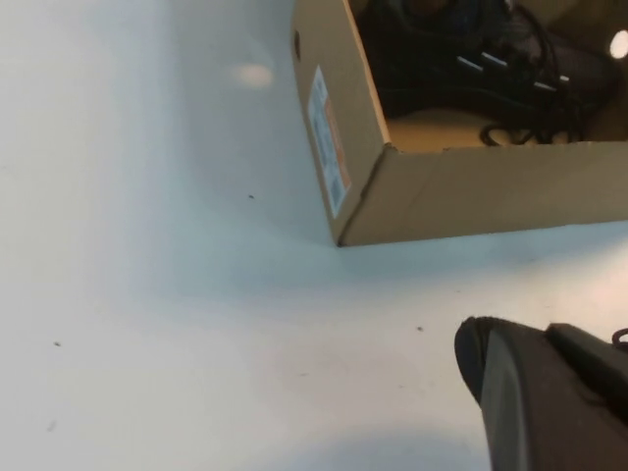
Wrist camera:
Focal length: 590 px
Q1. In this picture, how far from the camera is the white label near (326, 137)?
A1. Approx. 440 millimeters.

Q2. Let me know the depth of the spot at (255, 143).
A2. Approx. 480 millimeters.

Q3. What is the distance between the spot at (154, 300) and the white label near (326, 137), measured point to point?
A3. Approx. 170 millimeters.

